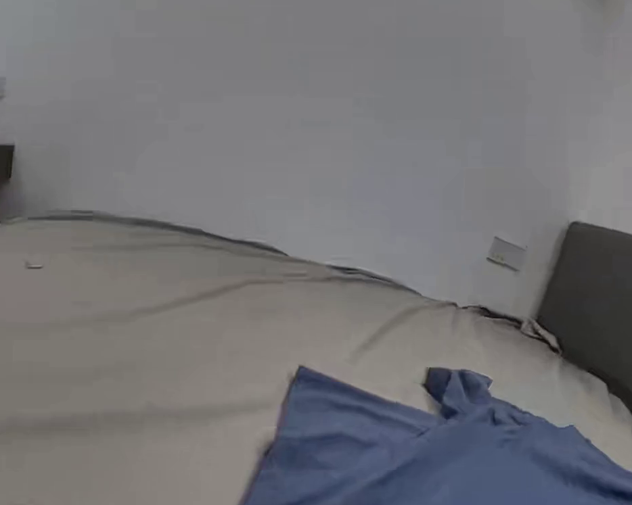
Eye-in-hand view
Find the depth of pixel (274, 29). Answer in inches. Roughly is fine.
50 in
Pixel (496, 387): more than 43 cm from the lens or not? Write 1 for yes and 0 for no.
1
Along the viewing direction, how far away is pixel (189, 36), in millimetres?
1236 mm
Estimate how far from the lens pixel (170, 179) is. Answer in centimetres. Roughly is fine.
132 cm
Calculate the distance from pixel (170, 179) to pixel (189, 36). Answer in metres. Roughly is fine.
0.55 m
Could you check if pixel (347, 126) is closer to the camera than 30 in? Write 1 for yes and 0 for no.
0
